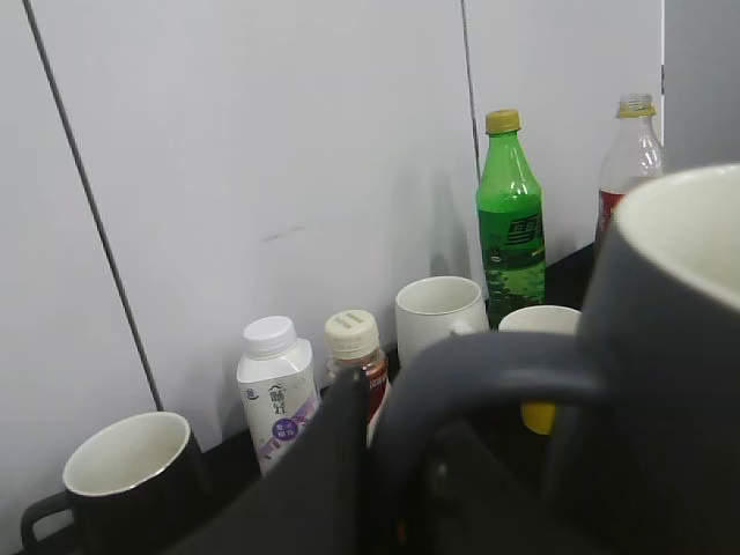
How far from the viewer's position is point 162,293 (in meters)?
0.465

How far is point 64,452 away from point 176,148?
25.0cm

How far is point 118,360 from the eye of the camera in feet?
1.485

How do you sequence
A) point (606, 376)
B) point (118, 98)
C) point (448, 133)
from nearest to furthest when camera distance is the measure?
1. point (606, 376)
2. point (118, 98)
3. point (448, 133)

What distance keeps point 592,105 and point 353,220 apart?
15.23 inches

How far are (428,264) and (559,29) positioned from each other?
0.323 metres

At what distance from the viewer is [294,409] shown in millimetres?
438

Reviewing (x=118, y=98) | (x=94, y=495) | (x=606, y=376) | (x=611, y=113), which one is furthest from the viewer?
(x=611, y=113)

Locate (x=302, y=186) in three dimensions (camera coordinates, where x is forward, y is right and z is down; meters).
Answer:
(0.525, -0.063, -0.066)

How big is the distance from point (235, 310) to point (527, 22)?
45.5cm

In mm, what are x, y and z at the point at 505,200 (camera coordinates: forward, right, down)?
(529, 126, -53)

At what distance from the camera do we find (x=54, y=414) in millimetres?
431

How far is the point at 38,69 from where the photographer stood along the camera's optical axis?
1.272 ft

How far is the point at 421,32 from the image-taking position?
569mm

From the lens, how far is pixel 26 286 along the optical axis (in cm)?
40.5

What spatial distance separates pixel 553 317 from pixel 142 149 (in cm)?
35.6

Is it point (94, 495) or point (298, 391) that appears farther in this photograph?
point (298, 391)

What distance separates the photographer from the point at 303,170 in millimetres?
523

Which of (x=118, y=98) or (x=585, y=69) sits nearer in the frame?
(x=118, y=98)

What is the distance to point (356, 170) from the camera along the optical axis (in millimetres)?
557

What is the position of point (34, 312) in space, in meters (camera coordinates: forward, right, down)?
(0.412, -0.241, 0.040)

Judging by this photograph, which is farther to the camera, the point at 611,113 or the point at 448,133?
the point at 611,113

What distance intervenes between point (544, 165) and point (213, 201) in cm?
42.6
